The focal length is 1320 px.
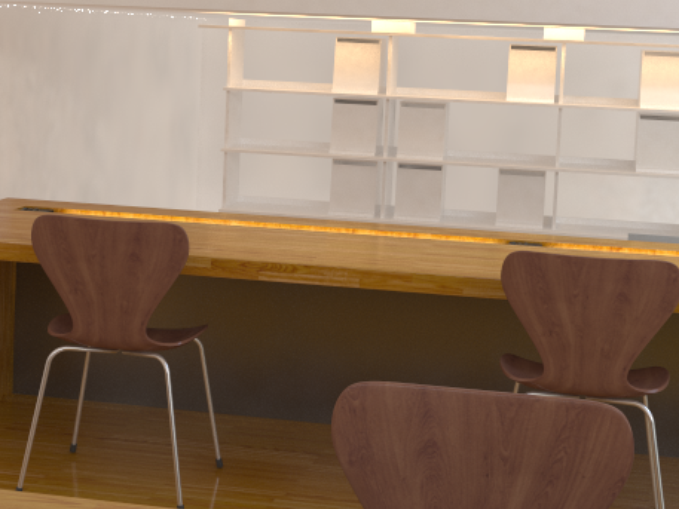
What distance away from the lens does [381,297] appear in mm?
3877

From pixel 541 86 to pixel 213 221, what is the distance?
134 inches

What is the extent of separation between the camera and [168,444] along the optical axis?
146 inches

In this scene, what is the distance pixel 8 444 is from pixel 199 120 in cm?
789

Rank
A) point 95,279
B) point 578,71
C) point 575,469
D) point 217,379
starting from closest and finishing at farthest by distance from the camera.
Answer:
point 575,469
point 95,279
point 217,379
point 578,71

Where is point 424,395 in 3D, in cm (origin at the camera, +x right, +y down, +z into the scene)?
(11, 18, 176)

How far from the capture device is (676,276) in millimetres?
2870

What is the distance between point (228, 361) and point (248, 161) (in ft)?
24.4

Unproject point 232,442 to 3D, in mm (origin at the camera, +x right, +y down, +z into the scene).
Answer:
(-300, 523, 3745)

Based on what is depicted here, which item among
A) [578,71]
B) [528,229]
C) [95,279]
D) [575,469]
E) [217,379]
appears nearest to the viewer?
[575,469]

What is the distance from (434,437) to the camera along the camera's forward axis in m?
1.76

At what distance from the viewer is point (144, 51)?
31.9 ft

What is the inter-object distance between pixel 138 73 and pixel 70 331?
6525 mm

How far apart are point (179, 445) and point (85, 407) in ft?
1.49

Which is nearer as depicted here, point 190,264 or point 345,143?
point 190,264

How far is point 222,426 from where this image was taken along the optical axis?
3890 mm

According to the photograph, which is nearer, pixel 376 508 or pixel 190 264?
pixel 376 508

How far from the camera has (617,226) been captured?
7110mm

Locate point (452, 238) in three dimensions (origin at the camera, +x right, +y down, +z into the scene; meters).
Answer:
(0.32, -0.05, 3.70)

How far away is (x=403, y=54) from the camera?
1096 centimetres

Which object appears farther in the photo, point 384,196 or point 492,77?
point 492,77

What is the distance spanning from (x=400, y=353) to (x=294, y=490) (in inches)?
25.8

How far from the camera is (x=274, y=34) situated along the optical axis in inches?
438
